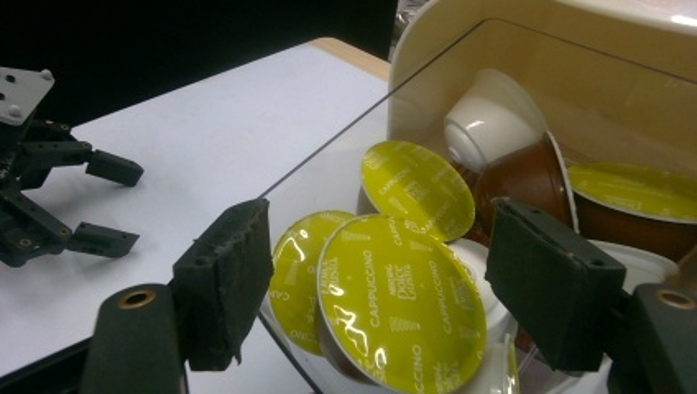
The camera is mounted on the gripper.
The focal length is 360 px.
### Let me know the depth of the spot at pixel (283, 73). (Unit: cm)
48.7 cm

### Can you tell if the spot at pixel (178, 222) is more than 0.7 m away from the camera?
no

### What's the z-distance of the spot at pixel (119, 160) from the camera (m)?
0.311 m

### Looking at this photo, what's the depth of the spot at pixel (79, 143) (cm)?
29.4 cm

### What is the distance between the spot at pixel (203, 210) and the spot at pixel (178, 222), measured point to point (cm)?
2.2 cm

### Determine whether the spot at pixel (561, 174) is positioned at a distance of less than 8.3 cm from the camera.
no

